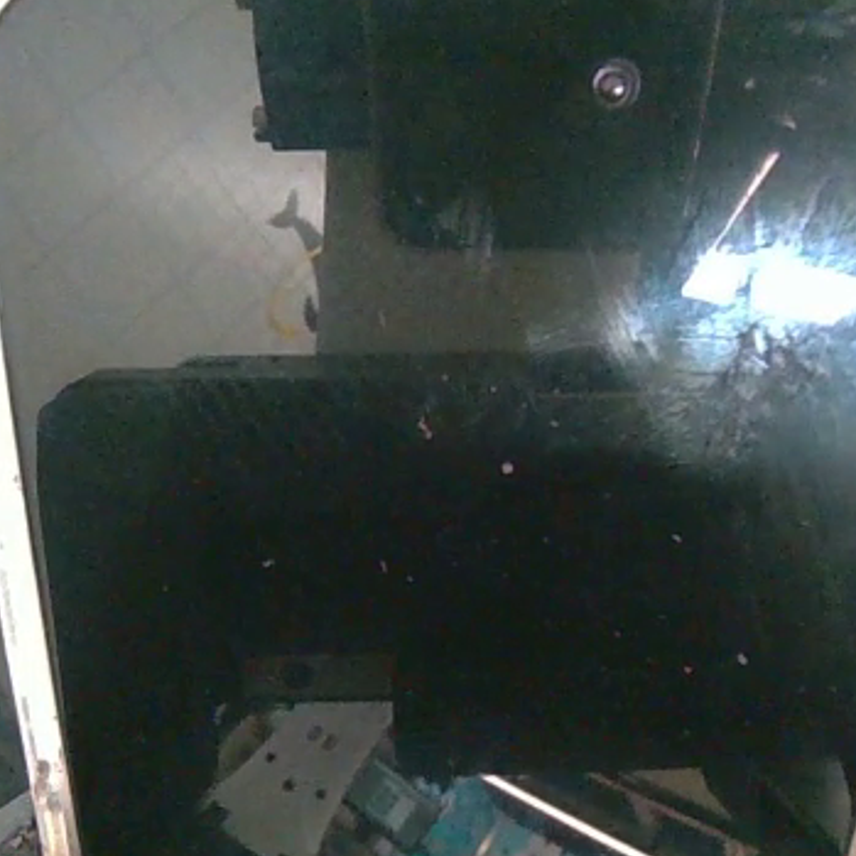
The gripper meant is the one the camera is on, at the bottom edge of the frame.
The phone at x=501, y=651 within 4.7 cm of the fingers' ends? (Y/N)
Y.
